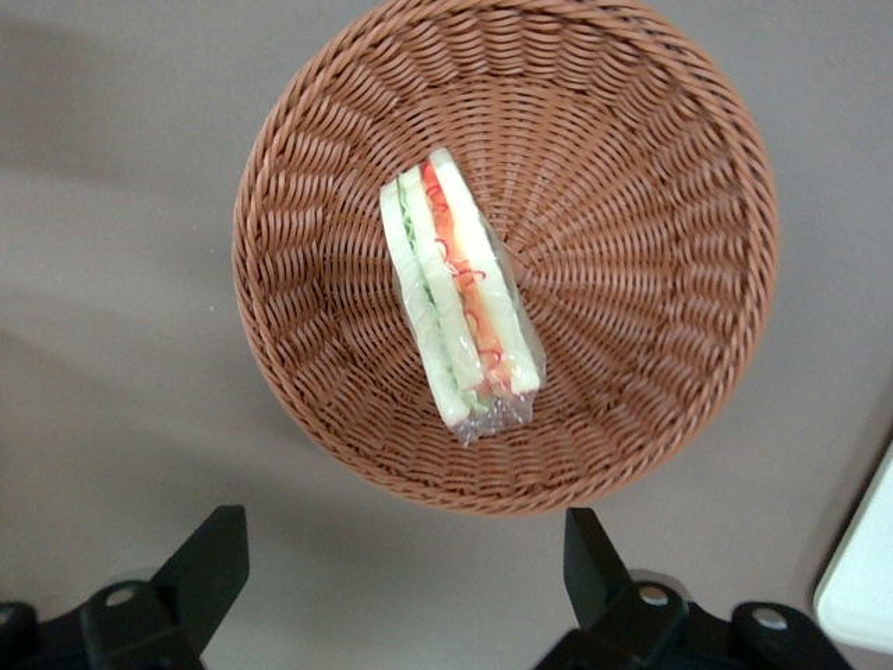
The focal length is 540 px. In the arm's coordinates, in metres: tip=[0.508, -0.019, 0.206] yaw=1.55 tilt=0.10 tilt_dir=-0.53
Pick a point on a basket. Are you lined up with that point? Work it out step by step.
Basket: at (606, 147)
Going straight down, the gripper lands at: (430, 415)
Error right in the picture ≈ 0.093 m
Error up in the picture ≈ 0.122 m
Picture right, in the arm's axes = (cos(yaw), sin(yaw)) = (cos(1.55), sin(1.55)) = (0.021, 1.000)
Picture up, in the arm's axes = (-sin(yaw), cos(yaw)) = (-1.000, 0.021)
Move = error right × picture right + error up × picture up = 0.093 × (0.021, 1.000) + 0.122 × (-1.000, 0.021) = (-0.120, 0.096) m
Goal = tip + move = (0.508, -0.019) + (-0.120, 0.096) = (0.388, 0.077) m
Distance to move = √((-0.120)² + 0.096²) = 0.154 m
Lined up (within 0.02 m)? 0.154 ≥ 0.02, so no
